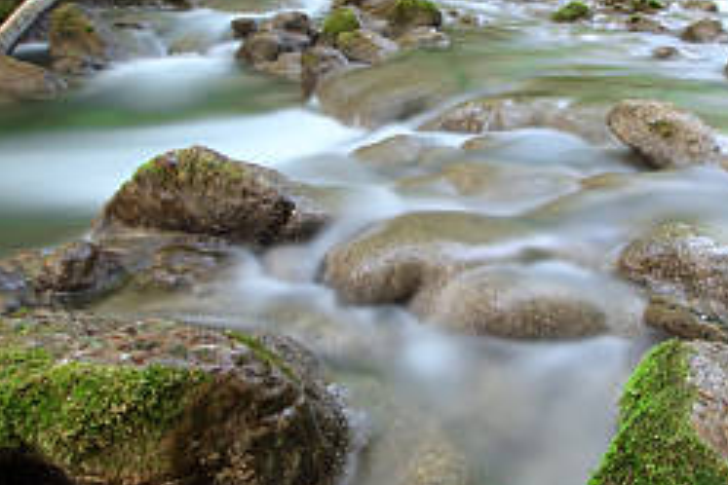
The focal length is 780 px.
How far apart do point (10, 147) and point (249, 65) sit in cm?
278

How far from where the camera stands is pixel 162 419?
2.13 meters

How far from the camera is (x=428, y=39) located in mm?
8315

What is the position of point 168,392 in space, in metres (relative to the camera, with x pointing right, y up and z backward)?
(-0.50, -0.38, -2.14)

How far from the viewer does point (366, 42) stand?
25.1 feet

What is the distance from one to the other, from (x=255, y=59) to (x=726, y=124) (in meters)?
4.51

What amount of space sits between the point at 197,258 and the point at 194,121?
121 inches

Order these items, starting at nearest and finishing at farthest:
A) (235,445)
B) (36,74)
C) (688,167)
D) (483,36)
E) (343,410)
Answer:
1. (235,445)
2. (343,410)
3. (688,167)
4. (36,74)
5. (483,36)

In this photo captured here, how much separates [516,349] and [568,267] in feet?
2.28

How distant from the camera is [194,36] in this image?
27.8 ft

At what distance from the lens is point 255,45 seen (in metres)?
7.89

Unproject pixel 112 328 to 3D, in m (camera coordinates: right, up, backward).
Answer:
(-0.75, -0.25, -2.50)

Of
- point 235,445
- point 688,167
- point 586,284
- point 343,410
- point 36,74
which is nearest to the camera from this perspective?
point 235,445

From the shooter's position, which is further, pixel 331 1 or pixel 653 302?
pixel 331 1

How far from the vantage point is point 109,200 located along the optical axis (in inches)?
174

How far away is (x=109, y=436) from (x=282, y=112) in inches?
191

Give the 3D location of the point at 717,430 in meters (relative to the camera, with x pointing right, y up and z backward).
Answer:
(0.92, -0.48, -1.97)

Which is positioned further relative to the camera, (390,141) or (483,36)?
(483,36)

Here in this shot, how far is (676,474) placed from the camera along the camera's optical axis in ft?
6.30

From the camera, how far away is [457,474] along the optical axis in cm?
247

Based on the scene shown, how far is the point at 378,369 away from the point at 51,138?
12.8 ft

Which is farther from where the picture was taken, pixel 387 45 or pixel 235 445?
pixel 387 45

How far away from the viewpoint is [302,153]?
5814mm
